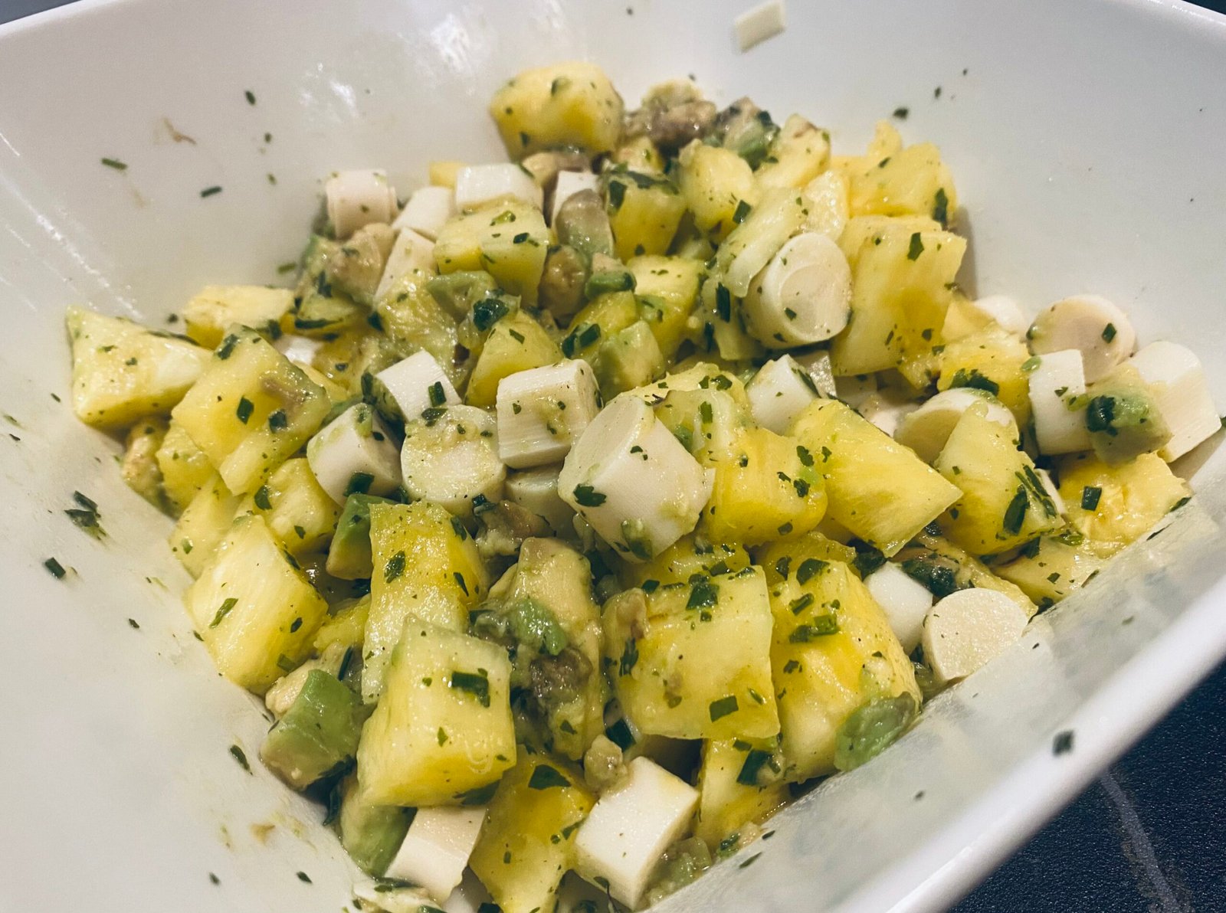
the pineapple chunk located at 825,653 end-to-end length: 33 mm
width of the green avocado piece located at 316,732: 12 mm
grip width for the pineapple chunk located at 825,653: 19 mm
